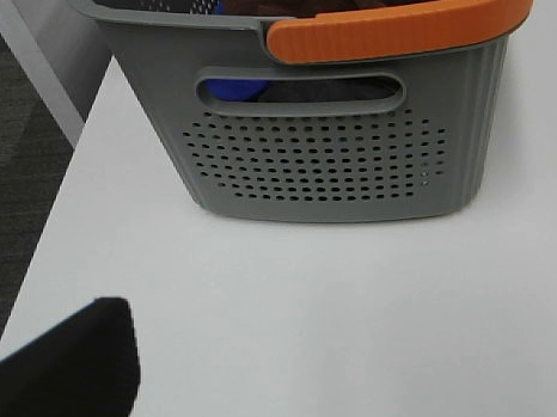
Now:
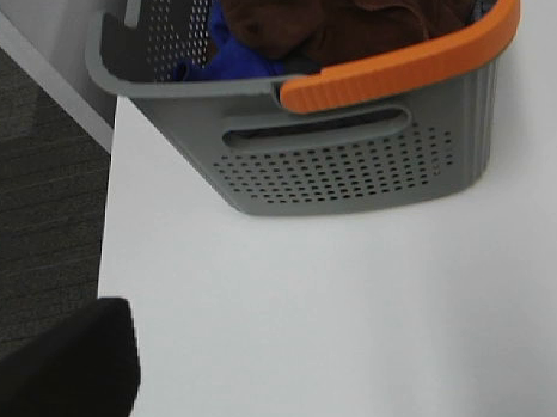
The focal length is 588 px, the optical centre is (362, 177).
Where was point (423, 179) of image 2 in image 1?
[409, 189]
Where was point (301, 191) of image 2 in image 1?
[274, 184]
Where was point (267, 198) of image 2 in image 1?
[235, 190]
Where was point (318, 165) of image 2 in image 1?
[297, 149]
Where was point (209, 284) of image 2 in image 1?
[154, 281]
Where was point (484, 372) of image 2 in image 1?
[453, 410]
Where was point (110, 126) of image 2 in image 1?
[83, 119]
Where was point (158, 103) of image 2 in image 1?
[134, 36]
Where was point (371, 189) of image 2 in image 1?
[350, 192]
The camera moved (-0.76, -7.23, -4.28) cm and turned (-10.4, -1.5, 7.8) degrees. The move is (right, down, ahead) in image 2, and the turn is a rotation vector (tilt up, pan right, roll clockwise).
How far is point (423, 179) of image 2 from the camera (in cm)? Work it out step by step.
Same point in image 1: (409, 189)
Lens distortion: small
With the camera's turn undone = (409, 189) rotated by (10.4, 1.5, -7.8) degrees = (419, 74)
Parallax in y = 74 - 179 = -105 px
Pixels from centre = 74 - 177 = -103 px
Depth = (focal length × move down - pixels from centre × move ahead) / parallax = (588 × (-7.23) - (-103) × (-4.28)) / (-105) = (-4251.24 - 440.84) / (-105) = -4692.08 / (-105) = 44.7 cm
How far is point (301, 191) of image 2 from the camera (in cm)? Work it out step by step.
Same point in image 1: (274, 184)
Lens distortion: small
With the camera's turn undone = (274, 184) rotated by (10.4, 1.5, -7.8) degrees = (283, 88)
Parallax in y = 88 - 191 = -103 px
Pixels from centre = 88 - 177 = -89 px
Depth = (focal length × move down - pixels from centre × move ahead) / parallax = (588 × (-7.23) - (-89) × (-4.28)) / (-103) = (-4251.24 - 380.92) / (-103) = -4632.16 / (-103) = 45.0 cm
